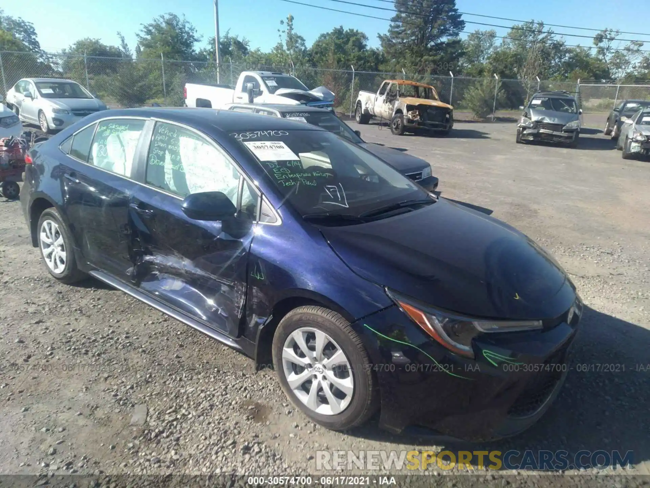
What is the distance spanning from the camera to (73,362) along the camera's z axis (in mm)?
3387

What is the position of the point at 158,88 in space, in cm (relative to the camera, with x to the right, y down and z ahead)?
(-771, -721, 2241)

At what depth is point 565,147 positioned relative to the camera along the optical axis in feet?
54.9

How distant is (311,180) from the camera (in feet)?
10.9

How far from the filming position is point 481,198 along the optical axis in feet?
27.8

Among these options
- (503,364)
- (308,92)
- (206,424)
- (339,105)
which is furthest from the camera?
(339,105)

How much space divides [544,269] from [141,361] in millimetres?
2789

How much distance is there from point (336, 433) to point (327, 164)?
1887 mm

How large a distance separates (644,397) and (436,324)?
1.79 meters

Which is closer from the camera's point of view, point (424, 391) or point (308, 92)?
point (424, 391)

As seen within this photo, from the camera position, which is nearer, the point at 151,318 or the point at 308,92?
the point at 151,318

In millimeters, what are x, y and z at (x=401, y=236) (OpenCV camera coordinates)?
(468, -49, 2949)

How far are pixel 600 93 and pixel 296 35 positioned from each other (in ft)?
90.7

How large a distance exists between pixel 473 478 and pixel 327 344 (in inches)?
39.8

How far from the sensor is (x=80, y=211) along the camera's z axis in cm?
401

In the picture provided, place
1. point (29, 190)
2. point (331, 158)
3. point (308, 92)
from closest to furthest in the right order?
point (331, 158) → point (29, 190) → point (308, 92)

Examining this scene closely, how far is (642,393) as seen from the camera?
3189 mm

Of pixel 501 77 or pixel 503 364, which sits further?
pixel 501 77

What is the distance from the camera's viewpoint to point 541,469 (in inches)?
101

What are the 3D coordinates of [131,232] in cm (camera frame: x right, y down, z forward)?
(-144, -8, 361)

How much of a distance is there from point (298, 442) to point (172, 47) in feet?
188

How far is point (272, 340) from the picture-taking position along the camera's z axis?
2.98m

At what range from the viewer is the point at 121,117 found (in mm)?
4055
